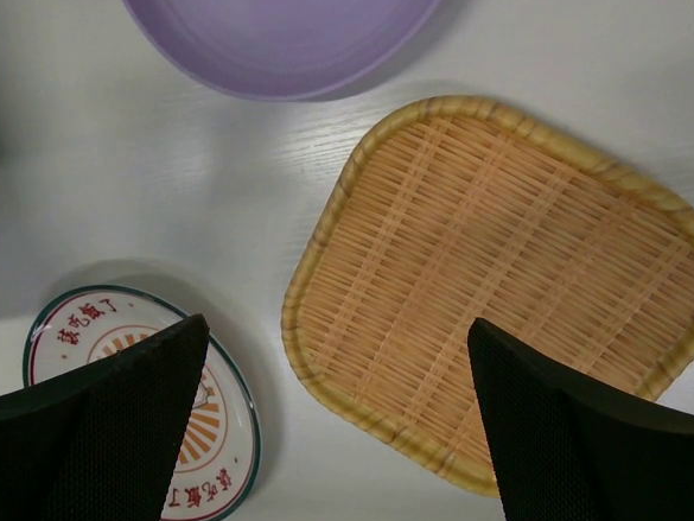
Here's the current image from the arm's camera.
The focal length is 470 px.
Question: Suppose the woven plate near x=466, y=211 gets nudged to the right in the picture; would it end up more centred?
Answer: no

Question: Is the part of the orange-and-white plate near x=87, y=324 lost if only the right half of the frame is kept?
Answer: yes

